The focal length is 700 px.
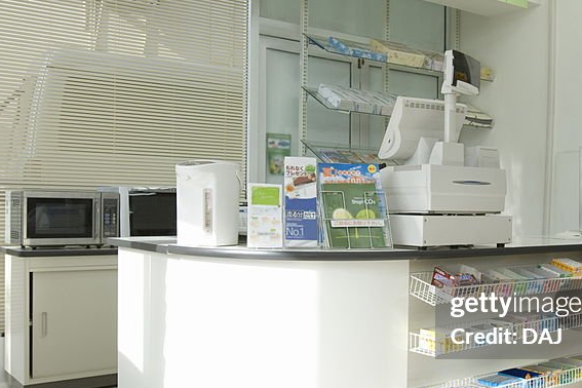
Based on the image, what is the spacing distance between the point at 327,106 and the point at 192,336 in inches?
131

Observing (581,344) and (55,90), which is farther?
(55,90)

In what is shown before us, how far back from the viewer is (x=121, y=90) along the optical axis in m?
5.62

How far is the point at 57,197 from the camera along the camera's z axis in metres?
4.81

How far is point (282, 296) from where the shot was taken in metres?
2.97

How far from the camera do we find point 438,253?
10.3 ft

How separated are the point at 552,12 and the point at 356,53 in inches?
76.5

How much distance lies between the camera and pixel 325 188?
3.22m

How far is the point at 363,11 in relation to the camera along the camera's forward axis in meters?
6.91

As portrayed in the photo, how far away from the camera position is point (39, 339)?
15.2ft

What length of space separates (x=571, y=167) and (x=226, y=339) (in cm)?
441

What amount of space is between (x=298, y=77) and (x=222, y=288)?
374cm

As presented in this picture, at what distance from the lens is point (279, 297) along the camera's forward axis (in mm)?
2972

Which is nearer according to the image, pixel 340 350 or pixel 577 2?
pixel 340 350

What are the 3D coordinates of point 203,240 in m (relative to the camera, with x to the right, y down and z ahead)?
(-0.40, 0.22, 3.27)

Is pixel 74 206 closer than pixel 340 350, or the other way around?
pixel 340 350

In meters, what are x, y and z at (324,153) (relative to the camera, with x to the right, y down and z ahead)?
(0.31, -0.36, 6.22)

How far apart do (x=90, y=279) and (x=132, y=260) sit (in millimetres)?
1227

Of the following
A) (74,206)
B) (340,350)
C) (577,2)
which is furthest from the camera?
(577,2)

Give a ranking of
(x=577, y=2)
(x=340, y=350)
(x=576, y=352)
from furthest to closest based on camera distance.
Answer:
(x=577, y=2) > (x=576, y=352) > (x=340, y=350)

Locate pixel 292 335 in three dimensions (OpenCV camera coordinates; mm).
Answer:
(6, 601, 2963)

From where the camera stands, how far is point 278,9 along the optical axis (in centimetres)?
642

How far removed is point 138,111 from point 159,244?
2548 mm
